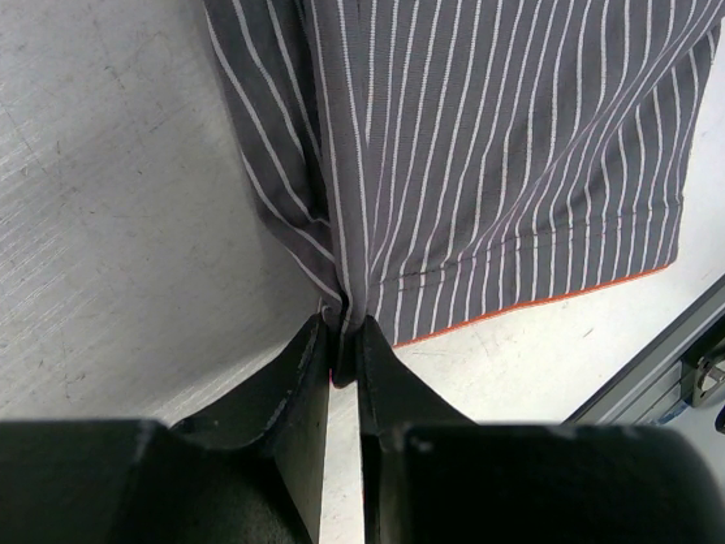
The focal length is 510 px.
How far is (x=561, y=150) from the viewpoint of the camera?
167 mm

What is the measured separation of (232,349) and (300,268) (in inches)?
1.17

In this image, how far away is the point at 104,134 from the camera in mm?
102

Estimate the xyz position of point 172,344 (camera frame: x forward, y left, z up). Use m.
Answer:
(0.133, 0.049, -0.019)

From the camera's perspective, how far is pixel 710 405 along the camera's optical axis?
378mm

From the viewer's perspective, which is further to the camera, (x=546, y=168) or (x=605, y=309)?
(x=605, y=309)

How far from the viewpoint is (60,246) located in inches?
4.26

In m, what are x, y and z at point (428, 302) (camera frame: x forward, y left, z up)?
(0.172, -0.023, -0.010)

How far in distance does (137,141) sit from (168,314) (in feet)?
0.145

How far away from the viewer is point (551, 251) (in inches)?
7.59

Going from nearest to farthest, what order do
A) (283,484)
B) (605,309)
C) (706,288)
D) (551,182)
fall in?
(283,484) < (551,182) < (605,309) < (706,288)

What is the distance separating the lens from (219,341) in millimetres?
140

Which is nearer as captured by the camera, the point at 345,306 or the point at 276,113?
the point at 276,113

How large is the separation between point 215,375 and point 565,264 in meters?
0.136

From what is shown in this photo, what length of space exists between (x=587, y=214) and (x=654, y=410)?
9.08 inches

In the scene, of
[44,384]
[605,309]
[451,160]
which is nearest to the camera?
[44,384]

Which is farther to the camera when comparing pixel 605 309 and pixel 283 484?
pixel 605 309

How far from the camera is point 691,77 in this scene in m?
0.186

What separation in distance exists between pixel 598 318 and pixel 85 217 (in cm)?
22.1

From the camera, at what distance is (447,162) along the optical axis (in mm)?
150

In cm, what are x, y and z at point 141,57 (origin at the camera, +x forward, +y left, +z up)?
(9.9, 4.3, 4.2)

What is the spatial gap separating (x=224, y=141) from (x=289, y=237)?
0.099 feet

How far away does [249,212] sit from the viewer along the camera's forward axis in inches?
4.97
